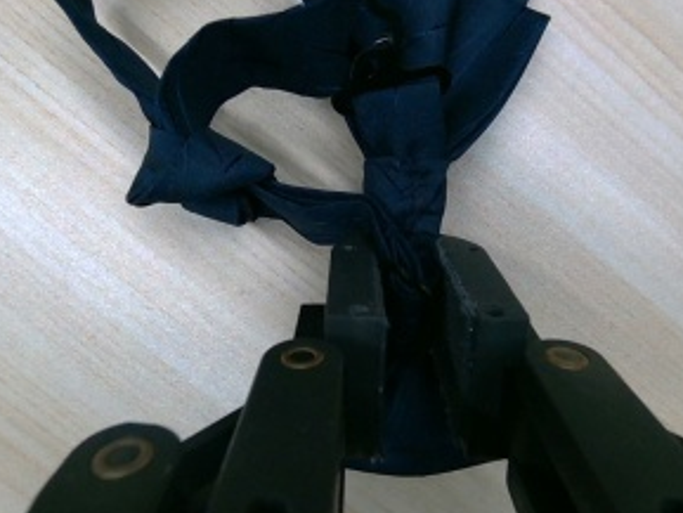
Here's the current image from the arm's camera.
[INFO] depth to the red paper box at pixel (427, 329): Not in the image.
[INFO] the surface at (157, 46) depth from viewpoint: 0.116 m.
